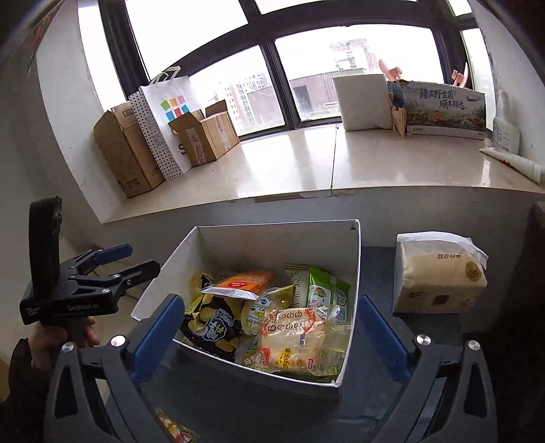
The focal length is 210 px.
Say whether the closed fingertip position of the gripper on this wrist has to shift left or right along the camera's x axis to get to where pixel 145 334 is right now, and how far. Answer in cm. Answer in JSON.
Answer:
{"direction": "left", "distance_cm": 5.4}

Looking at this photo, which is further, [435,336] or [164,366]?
[164,366]

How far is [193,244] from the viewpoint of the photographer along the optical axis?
14.67 inches

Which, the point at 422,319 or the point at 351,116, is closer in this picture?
the point at 422,319

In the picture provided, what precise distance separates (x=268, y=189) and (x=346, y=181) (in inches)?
5.64

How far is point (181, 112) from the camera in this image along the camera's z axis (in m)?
0.701

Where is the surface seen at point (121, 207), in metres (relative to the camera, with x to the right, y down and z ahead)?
(-0.645, -0.123, 0.746)

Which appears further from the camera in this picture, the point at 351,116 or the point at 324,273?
the point at 351,116

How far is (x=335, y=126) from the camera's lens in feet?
2.129

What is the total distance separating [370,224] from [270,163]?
293mm

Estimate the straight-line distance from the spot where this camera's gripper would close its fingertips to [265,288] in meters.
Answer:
0.164

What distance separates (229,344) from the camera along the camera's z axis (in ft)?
0.938

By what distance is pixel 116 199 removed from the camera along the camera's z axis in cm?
76.5

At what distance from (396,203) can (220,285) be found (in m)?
0.297

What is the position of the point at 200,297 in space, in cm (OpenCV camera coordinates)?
(-11.2, 10.2, 32.2)

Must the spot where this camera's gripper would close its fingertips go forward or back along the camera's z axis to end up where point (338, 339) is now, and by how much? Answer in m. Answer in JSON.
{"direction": "forward", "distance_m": 0.064}

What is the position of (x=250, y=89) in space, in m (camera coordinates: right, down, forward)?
(-0.078, -0.624, 0.731)

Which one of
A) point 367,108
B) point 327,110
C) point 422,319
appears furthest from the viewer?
point 327,110

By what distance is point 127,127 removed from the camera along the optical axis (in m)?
0.575

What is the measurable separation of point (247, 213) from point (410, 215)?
30.2 centimetres

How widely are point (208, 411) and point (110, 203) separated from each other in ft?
2.980

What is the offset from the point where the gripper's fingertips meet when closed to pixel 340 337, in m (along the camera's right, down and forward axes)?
(0.076, 0.072, 0.066)

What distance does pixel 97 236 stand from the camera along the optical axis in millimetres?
827

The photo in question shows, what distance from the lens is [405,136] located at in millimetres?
427

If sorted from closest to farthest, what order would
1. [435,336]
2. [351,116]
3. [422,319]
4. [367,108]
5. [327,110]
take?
[435,336] < [422,319] < [367,108] < [351,116] < [327,110]

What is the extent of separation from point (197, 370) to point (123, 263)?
2.832 ft

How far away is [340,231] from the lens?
276mm
